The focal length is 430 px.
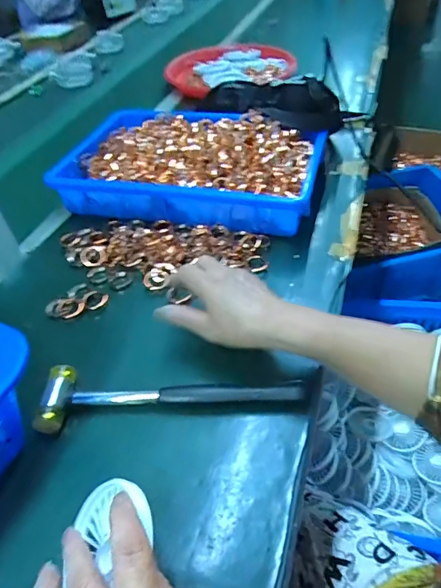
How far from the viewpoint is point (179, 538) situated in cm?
31.8

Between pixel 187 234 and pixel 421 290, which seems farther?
pixel 421 290

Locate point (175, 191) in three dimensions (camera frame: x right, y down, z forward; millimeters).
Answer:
(-56, -129, 537)

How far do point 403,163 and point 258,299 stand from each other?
1411 mm

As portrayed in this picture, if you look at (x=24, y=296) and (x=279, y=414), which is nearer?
(x=279, y=414)

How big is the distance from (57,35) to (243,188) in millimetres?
873

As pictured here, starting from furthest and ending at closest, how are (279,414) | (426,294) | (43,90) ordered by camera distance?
1. (426,294)
2. (43,90)
3. (279,414)

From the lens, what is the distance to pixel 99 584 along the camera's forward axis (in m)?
0.241

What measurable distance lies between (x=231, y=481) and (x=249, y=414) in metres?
0.060

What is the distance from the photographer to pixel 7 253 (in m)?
0.530

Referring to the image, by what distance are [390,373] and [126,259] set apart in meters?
0.324

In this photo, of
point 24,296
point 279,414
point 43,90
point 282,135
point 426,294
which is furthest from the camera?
point 426,294

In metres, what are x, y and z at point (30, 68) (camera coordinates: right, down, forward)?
(-0.480, -0.571, 1.079)

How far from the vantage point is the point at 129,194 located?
55.6 cm

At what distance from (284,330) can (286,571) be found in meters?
0.176

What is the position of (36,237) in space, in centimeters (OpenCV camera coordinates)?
(-24.9, -7.6, 57.8)

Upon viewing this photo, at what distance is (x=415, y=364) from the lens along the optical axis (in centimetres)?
34.8

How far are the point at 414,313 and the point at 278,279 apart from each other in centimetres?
52.1

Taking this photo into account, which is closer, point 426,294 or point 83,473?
point 83,473

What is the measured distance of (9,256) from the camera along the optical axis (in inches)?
20.93

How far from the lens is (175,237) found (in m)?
0.536

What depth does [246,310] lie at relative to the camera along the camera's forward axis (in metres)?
0.368

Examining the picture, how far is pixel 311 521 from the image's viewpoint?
1.600 ft
